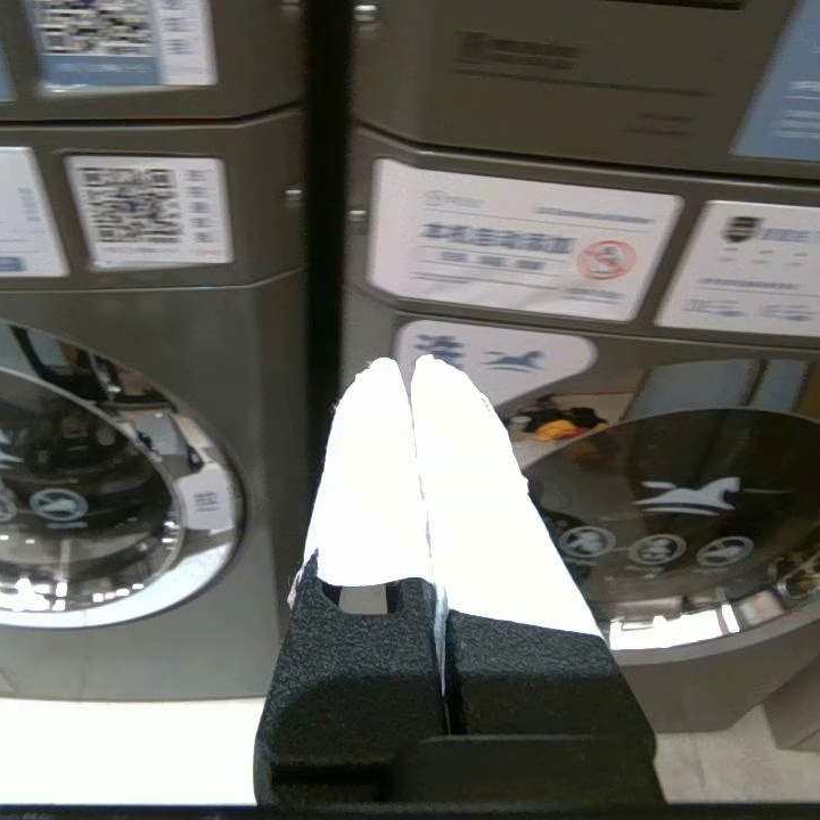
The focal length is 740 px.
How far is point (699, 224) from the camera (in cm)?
47.5
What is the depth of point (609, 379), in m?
0.591
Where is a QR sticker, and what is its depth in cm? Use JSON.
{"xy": [148, 197], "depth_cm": 50.6}
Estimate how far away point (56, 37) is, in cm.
42.2
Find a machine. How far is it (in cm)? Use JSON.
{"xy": [731, 260], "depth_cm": 49.5}
